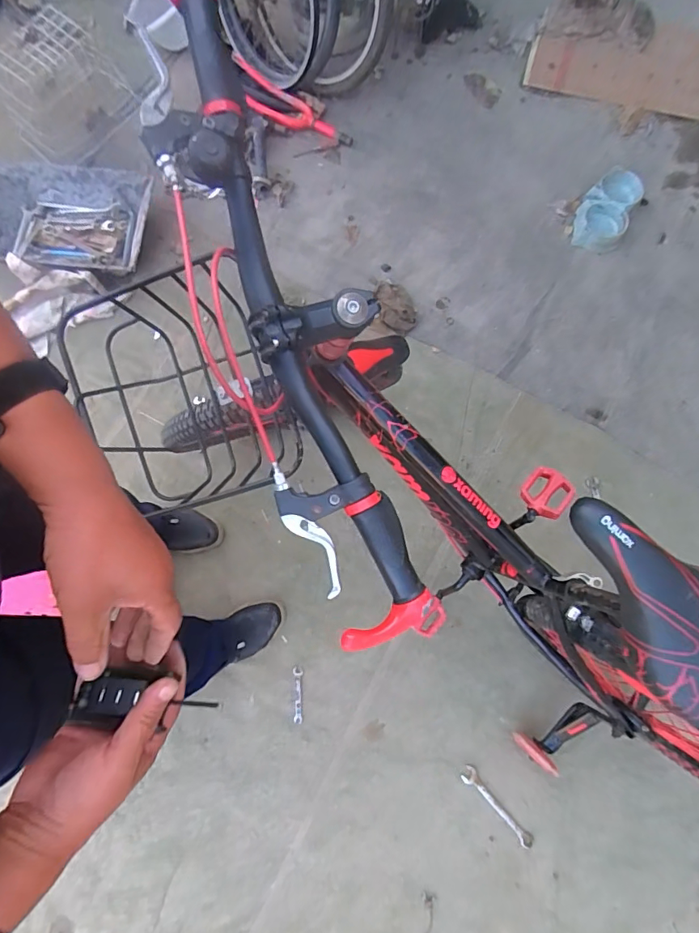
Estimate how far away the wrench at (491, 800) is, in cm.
99.1
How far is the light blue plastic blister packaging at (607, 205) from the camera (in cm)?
126.1
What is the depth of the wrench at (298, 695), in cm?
105.4
